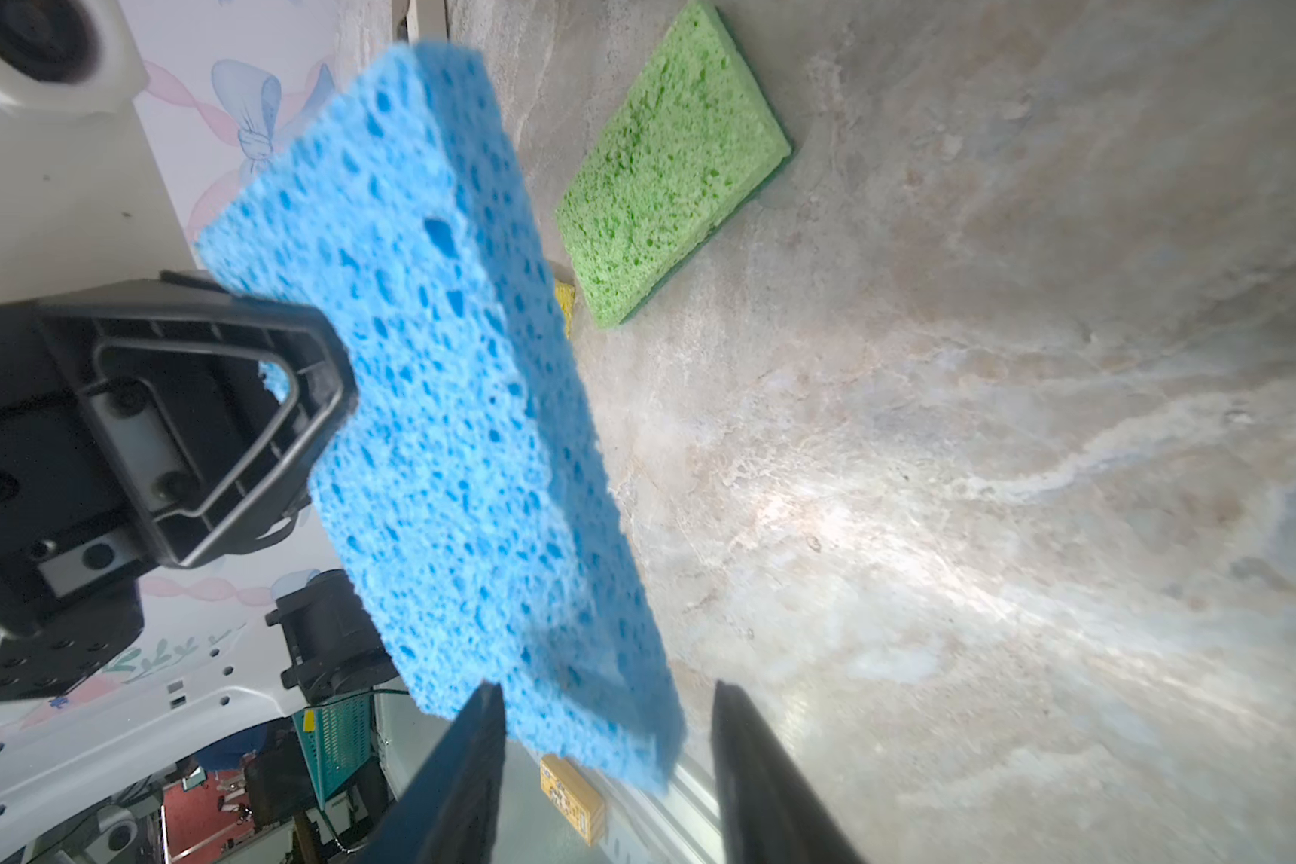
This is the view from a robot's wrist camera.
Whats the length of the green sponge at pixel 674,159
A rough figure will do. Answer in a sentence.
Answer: The actual length of the green sponge at pixel 674,159 is close to 11 cm.
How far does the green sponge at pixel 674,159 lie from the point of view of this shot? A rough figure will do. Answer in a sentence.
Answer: Along the camera's viewing axis, the green sponge at pixel 674,159 is 21 cm out.
